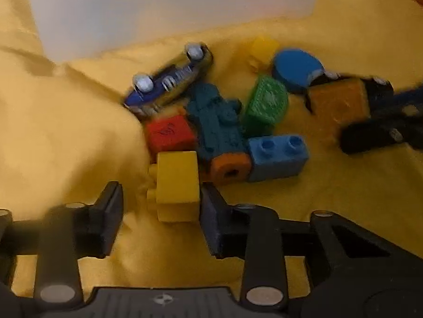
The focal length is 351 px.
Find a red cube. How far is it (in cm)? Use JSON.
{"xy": [170, 131], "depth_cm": 18.0}
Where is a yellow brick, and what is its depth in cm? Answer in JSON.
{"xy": [177, 189], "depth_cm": 15.0}
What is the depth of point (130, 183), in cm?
17.0
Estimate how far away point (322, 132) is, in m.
0.186
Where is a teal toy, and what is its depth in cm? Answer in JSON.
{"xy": [214, 122], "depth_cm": 18.8}
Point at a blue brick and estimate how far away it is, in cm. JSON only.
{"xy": [278, 157], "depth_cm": 17.2}
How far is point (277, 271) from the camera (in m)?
0.068
